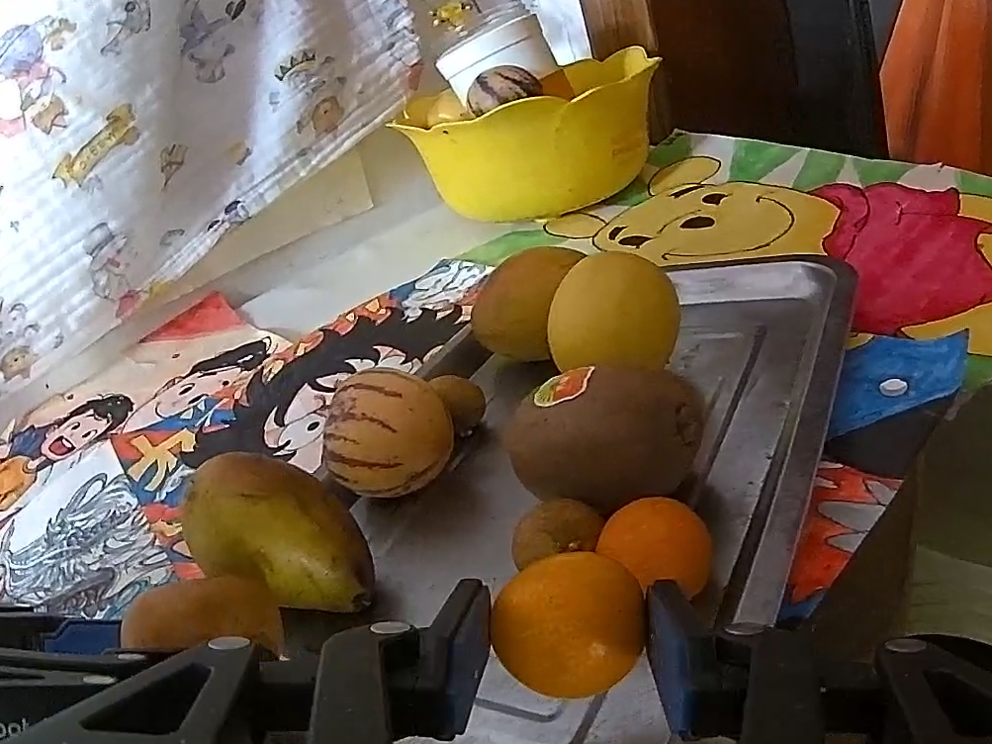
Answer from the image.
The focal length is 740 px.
**Question:** If you measured from the camera, would the small orange or the yellow bowl be closer?
**Answer:** The small orange

**Question:** What gripper opening do I need for the striped pepino melon in millimeters?
**Answer:** About 51mm

**Question:** Say which is nearer to the lens: the patterned cloth or the lemon.
**Answer:** The lemon

**Question:** Looking at this photo, what's the depth of the white jar in millimeters?
**Answer:** About 471mm

**Question:** Of the two, the metal tray and the mango, which is closest to the camera?
**Answer:** The mango

